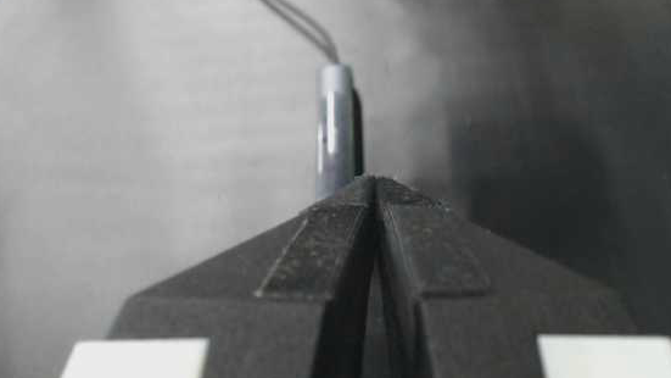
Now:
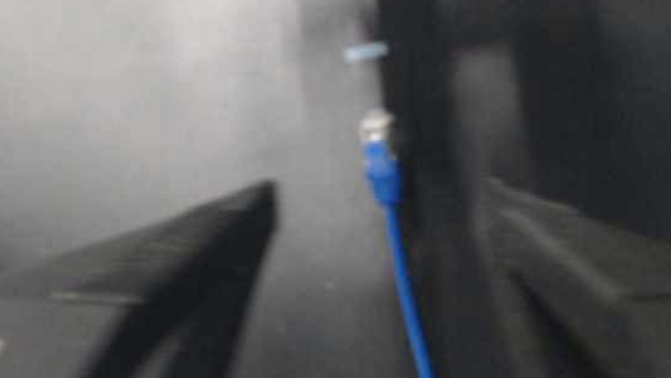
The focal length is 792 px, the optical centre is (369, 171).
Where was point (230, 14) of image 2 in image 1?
[217, 216]
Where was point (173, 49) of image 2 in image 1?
[166, 238]
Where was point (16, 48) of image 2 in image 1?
[35, 221]
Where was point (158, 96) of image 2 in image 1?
[149, 275]
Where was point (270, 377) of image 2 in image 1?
out of view
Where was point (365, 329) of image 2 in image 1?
out of view
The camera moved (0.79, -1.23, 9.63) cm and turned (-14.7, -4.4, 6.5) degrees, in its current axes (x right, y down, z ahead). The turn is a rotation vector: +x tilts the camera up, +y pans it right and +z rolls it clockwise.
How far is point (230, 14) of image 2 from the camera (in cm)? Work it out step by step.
In image 1: (217, 216)
Lens distortion: small
With the camera's turn undone = (217, 216) rotated by (14.7, 4.4, -6.5) degrees = (272, 25)
Disparity in x = 272 - 230 = 42 px
Pixels from centre = 272 - 369 = -97 px
Depth = (focal length * move right - pixels from centre * move ahead) / disparity = (792 * 0.79 - (-97) * 9.63) / 42 = (625.68 - (-934.11)) / 42 = 1559.79 / 42 = 37.1 cm
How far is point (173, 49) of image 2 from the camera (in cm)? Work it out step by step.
In image 1: (166, 238)
Lens distortion: small
With the camera's turn undone = (166, 238) rotated by (14.7, 4.4, -6.5) degrees = (226, 53)
Disparity in x = 226 - 173 = 53 px
Pixels from centre = 226 - 369 = -143 px
Depth = (focal length * move right - pixels from centre * move ahead) / disparity = (792 * 0.79 - (-143) * 9.63) / 53 = (625.68 - (-1377.09)) / 53 = 2002.77 / 53 = 37.8 cm
